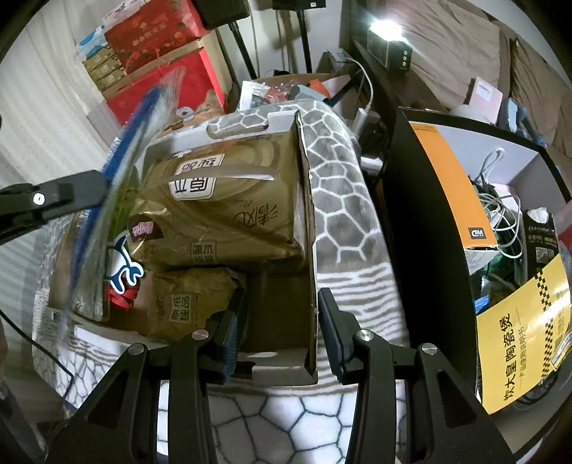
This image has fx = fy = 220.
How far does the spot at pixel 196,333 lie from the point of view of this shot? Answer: 77 millimeters
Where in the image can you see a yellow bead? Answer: I can't see the yellow bead here.
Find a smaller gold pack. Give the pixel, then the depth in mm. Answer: 190,303, 129 millimeters
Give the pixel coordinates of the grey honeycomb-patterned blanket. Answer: 343,200
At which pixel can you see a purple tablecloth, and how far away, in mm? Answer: I don't see a purple tablecloth.
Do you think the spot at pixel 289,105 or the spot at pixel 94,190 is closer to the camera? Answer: the spot at pixel 94,190
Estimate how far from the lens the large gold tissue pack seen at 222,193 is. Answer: 125 millimeters
